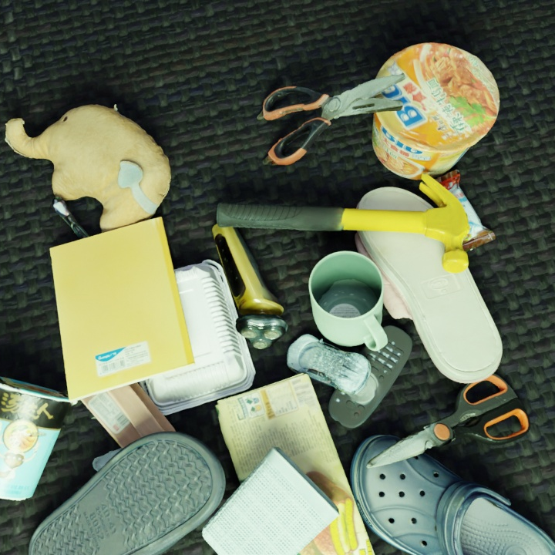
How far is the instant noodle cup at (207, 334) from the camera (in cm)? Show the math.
Edges: (176, 268), (217, 399)
Real size across the line of sight: about 16.5 cm
Size in pixels = sqrt((217 - 176)^2 + (399 - 268)^2) = 137 px
Focal length: about 710 px
Distance from the camera = focal length * real size / size in pixels = 710 * 16.5 / 137 = 85.5 cm
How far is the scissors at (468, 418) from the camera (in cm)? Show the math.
Edges: (366, 464), (522, 403)
Real size across the line of sight: about 18.8 cm
Size in pixels = sqrt((522 - 366)^2 + (464 - 403)^2) = 168 px
Distance from the camera = focal length * real size / size in pixels = 710 * 18.8 / 168 = 79.5 cm
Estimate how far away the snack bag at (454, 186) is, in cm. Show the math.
Edges: (448, 171), (481, 245)
Real size across the line of sight: about 10.3 cm
Size in pixels = sqrt((481 - 448)^2 + (245 - 171)^2) = 81 px
Distance from the camera = focal length * real size / size in pixels = 710 * 10.3 / 81 = 90.3 cm
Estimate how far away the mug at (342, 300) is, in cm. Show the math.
Edges: (347, 250), (347, 346)
Real size across the line of sight: about 11.1 cm
Size in pixels = 346 - 250 = 96 px
Distance from the camera = focal length * real size / size in pixels = 710 * 11.1 / 96 = 82.1 cm
